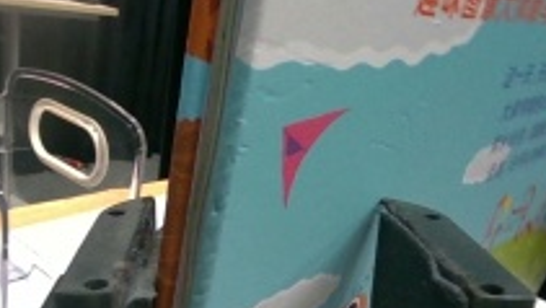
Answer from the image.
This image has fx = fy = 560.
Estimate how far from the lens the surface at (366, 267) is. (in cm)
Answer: 10.8 cm
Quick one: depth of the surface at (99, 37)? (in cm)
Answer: 242.1 cm
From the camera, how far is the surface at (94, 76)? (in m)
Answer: 2.462 m
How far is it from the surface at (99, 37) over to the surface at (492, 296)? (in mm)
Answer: 2532 mm
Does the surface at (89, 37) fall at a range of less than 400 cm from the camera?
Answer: yes
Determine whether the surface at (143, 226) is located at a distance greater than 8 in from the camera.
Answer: no
